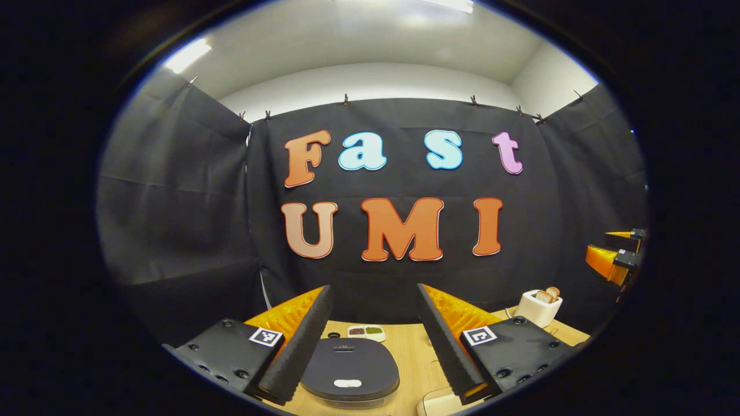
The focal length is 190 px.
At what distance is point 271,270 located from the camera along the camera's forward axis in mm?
962

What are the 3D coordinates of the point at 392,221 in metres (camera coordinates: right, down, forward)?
(0.100, 0.051, 0.796)

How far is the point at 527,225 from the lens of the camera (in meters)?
0.623

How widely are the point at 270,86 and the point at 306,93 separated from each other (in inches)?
19.43

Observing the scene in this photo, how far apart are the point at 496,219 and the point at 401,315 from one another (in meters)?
0.669

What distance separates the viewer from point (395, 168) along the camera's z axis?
32.47 inches

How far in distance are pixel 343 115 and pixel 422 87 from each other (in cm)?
75.4

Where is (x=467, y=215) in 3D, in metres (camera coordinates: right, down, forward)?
(0.425, 0.022, 0.721)

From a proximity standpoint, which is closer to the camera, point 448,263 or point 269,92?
point 448,263

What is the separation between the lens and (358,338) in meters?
0.372

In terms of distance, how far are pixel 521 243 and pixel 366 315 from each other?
85.1 cm

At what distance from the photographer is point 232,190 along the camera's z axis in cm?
81.2

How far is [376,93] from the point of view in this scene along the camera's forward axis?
1129mm

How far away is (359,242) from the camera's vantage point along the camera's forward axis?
0.828 metres

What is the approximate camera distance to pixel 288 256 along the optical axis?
0.962m

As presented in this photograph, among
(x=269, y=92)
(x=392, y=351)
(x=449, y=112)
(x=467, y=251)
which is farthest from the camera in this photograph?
(x=269, y=92)

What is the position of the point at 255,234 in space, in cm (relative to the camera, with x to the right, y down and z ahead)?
(-67.6, 15.5, 94.1)

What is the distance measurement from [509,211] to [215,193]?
1398 mm

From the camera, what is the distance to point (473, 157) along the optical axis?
29.47 inches

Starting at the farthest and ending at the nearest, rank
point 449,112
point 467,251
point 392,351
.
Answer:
point 449,112 → point 467,251 → point 392,351

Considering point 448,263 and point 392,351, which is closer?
point 392,351

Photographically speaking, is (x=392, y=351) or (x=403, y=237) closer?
(x=392, y=351)

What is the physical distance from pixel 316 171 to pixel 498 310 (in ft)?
4.086
